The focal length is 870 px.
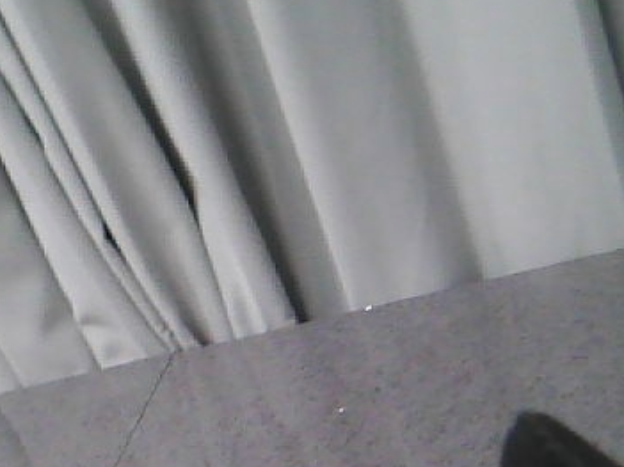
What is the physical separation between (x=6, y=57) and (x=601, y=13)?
0.457m

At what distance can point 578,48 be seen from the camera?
645 millimetres

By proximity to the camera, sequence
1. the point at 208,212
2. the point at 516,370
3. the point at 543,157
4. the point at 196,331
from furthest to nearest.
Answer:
the point at 196,331 → the point at 208,212 → the point at 543,157 → the point at 516,370

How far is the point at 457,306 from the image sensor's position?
2.297 ft

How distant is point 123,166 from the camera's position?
72.8 centimetres

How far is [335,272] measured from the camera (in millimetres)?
753

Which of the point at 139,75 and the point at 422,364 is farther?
the point at 139,75

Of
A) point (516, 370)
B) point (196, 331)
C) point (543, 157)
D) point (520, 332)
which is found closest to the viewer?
point (516, 370)

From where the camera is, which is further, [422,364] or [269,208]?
[269,208]

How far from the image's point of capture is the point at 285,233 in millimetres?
753

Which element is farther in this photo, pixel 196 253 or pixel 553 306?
pixel 196 253

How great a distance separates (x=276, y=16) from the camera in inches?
25.85

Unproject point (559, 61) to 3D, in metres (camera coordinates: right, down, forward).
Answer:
(0.178, -0.125, 0.652)

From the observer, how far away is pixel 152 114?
741 mm

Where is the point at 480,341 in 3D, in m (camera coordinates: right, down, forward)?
(0.121, 0.078, 0.642)

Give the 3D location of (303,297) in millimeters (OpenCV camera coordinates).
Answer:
(-8, 57, 772)

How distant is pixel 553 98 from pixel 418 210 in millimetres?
134

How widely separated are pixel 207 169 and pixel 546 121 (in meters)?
0.267

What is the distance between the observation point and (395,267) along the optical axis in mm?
738

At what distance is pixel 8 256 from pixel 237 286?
0.217 m

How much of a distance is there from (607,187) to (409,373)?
211mm

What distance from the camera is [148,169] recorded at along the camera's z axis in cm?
73.8

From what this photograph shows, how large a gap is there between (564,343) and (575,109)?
178mm
